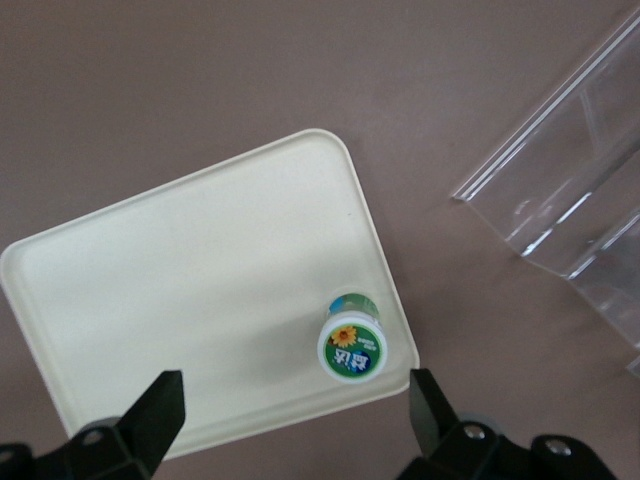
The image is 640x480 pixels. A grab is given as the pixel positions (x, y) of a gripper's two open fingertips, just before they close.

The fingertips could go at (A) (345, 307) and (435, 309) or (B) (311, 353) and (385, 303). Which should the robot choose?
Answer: B

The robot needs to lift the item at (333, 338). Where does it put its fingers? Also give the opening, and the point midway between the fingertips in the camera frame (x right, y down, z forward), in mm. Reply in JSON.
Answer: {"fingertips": [[310, 333], [397, 338]], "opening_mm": 74, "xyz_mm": [25, 81, 327]}

